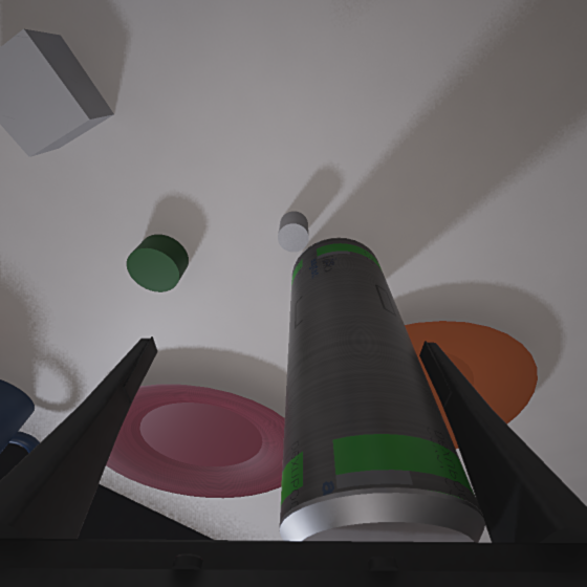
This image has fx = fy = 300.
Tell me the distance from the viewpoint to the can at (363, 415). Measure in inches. Relative to the camera, the can at (363, 415) sits at a depth of 3.1 inches.
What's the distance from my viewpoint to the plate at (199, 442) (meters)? Seen from the camera, the plate at (199, 442) lies at a depth of 0.301 meters.
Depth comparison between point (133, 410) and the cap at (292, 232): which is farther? Of point (133, 410) and the cap at (292, 232), the more distant from the viewpoint is point (133, 410).
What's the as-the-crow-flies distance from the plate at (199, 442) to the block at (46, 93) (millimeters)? Measured point to point, the plate at (199, 442) and the block at (46, 93) are 294 millimeters apart.
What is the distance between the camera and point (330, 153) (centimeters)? In camera coordinates, point (330, 153) has a depth of 14.5 centimeters.
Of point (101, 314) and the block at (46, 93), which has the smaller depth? Measured from the camera, the closer of point (101, 314) and the block at (46, 93) is the block at (46, 93).
